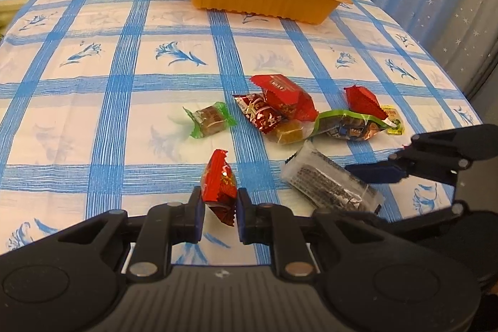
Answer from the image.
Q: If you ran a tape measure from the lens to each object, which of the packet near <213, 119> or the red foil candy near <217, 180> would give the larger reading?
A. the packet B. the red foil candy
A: A.
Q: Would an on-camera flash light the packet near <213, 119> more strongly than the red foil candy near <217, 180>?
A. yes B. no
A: B.
